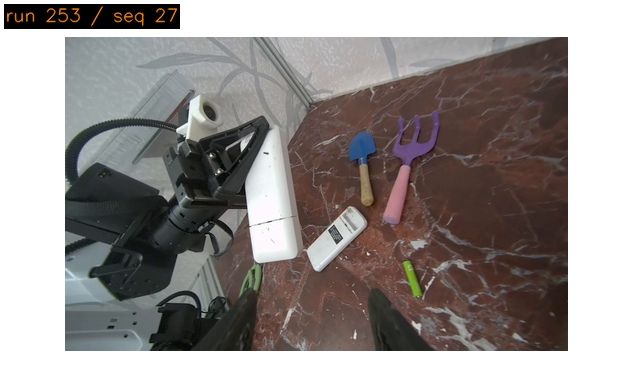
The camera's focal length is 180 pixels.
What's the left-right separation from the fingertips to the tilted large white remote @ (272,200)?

left by 3.5 centimetres

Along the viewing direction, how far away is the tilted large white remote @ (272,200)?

about 17.5 centimetres

